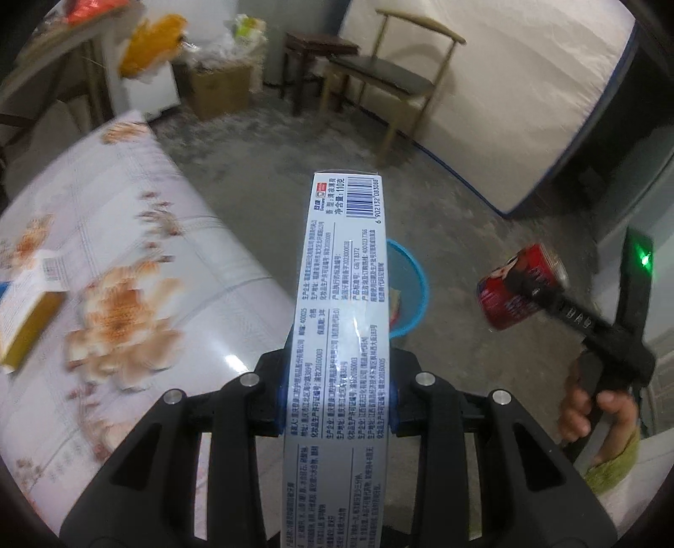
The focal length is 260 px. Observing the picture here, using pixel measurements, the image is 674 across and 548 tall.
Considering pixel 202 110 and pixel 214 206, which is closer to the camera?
pixel 214 206

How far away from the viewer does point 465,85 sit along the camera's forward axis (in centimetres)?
89.6

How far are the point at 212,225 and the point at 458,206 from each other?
1113mm

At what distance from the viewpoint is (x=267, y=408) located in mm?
67

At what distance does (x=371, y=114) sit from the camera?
133.6 cm

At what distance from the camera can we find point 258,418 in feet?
0.207

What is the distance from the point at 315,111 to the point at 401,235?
0.910 metres

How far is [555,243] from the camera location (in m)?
1.219

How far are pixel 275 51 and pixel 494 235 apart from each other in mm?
1581

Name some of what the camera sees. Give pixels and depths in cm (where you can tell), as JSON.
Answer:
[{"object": "red can", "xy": [501, 308]}, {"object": "toothpaste box", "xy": [343, 295], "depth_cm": 9.2}]

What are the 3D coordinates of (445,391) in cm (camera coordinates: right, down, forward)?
(3.3, 3.8, 6.9)

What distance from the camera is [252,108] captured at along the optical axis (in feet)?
3.857

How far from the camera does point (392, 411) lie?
71 millimetres

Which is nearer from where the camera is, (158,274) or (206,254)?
(158,274)

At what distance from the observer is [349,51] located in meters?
0.932

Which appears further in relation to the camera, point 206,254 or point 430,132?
point 430,132

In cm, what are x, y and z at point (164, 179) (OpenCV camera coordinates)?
(-20.5, -10.5, 24.2)

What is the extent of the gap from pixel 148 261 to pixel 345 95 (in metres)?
1.427
